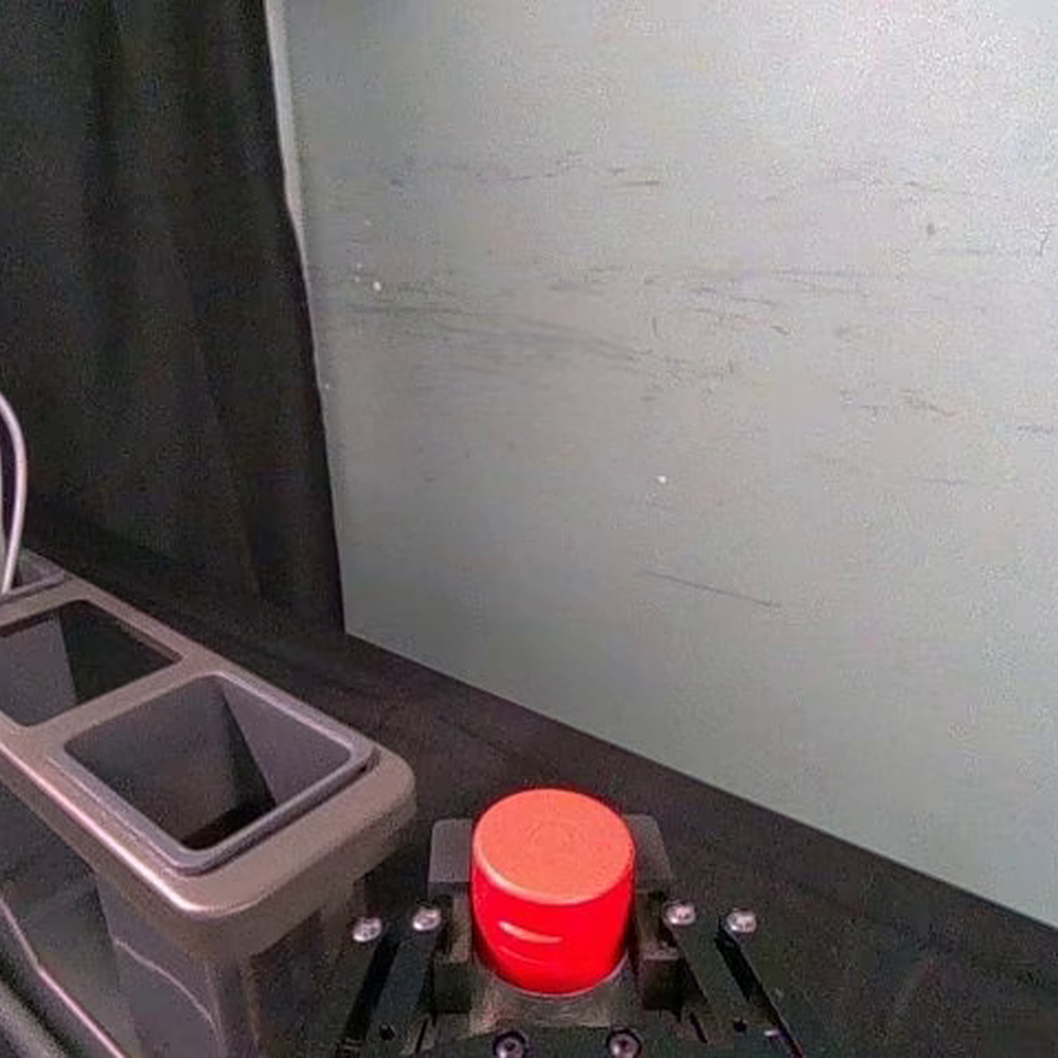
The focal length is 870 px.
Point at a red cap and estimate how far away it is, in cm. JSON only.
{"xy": [523, 909], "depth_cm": 12.9}
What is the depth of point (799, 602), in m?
0.707
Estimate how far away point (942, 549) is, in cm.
62.4
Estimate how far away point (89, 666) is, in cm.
26.3
